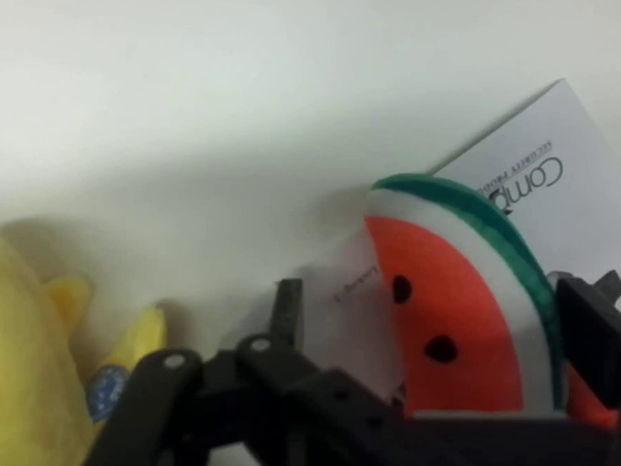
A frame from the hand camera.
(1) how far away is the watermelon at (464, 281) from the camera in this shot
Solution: 14.5 centimetres
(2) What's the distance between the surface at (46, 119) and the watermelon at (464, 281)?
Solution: 13.5 centimetres
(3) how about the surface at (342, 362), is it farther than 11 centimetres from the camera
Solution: yep
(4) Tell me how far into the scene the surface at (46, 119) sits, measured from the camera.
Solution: 15.9 centimetres
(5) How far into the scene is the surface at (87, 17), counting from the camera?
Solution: 15.6 centimetres
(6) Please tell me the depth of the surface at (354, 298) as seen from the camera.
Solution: 18.1 centimetres
